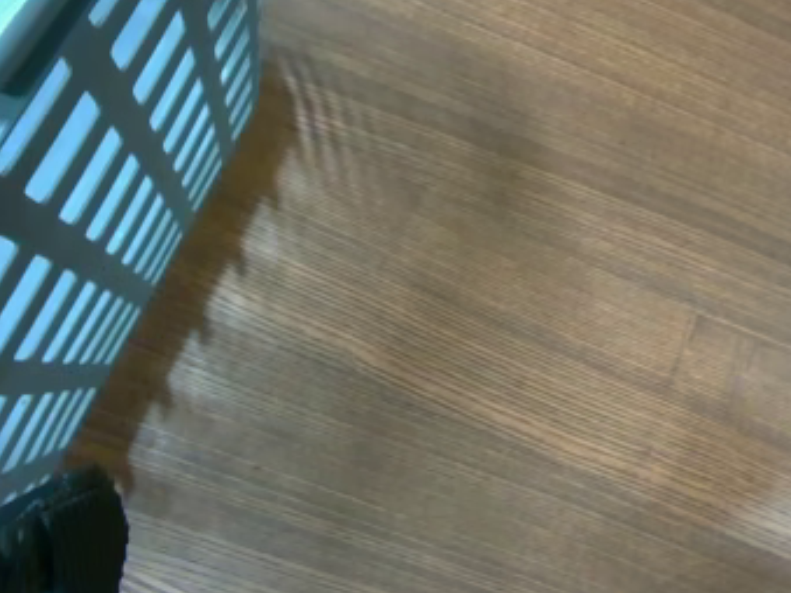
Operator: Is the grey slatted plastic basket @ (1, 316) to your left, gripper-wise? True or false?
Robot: True.
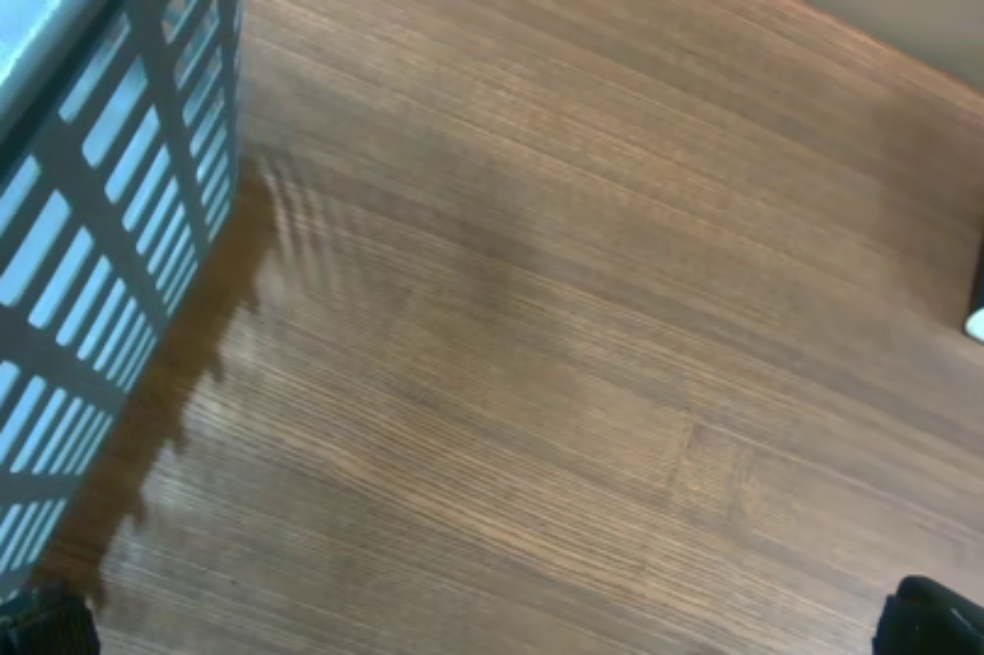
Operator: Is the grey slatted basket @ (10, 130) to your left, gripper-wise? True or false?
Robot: True.
